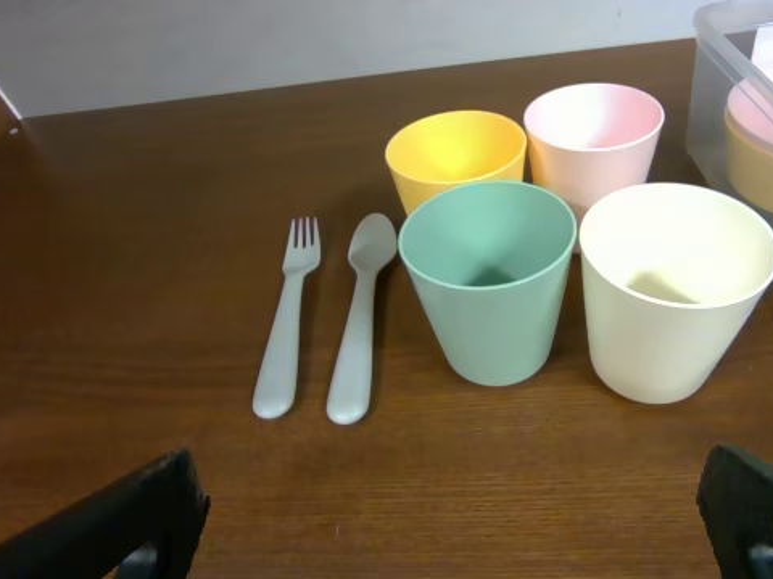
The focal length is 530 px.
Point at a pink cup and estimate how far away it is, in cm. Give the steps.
Pixel: (593, 123)
Edge pixels: (534, 175), (654, 100)
Size in the image = √((654 - 534)² + (175 - 100)²) = 142 px
True size ≈ 7.9 cm
Distance = focal length × true size / size in the image = 530 × 7.9 / 142 = 29.5 cm
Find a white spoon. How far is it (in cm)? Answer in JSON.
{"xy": [376, 243], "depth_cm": 35.7}
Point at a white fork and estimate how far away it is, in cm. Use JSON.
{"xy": [274, 385], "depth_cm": 28.4}
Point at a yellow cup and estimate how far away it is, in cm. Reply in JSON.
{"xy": [461, 147], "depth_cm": 31.9}
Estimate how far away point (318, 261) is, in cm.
35.8
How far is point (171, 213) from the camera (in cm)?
43.3
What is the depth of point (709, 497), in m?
0.094
